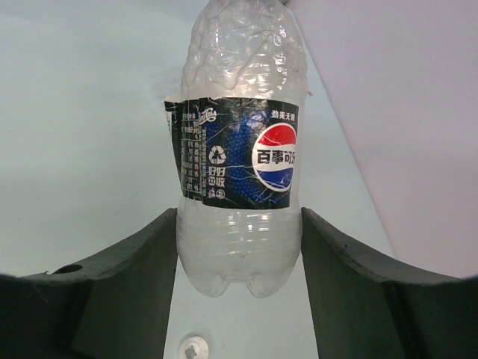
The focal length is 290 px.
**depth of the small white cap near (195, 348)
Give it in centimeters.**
31.0 centimeters.

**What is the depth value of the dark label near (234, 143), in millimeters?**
112 millimeters.

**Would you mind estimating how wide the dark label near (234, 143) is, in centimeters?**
5.3 centimeters.

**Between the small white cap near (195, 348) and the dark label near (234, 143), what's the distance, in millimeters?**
281 millimeters.

